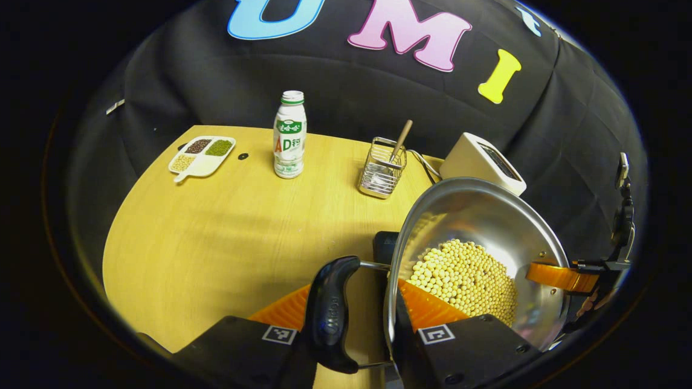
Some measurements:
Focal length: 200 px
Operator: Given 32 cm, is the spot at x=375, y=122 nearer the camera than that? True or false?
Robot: False.
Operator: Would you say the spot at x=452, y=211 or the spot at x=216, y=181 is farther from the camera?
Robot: Probably the spot at x=216, y=181.
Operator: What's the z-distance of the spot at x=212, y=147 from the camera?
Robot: 40.5 cm or so.
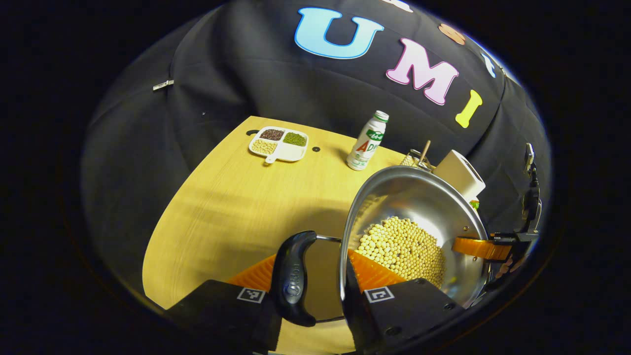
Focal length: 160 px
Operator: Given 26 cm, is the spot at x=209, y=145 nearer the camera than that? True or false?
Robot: False.
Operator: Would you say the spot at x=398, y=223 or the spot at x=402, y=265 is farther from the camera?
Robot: Probably the spot at x=398, y=223.
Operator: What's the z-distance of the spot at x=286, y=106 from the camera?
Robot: 56.5 cm or so.
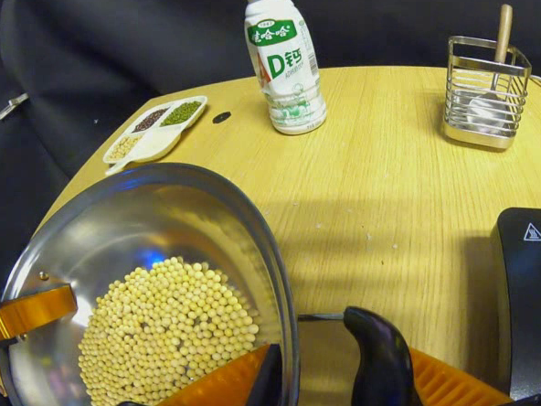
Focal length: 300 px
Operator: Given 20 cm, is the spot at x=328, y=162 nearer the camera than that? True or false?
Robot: False.
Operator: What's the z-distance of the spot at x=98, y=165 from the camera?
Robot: 45.0 cm or so.
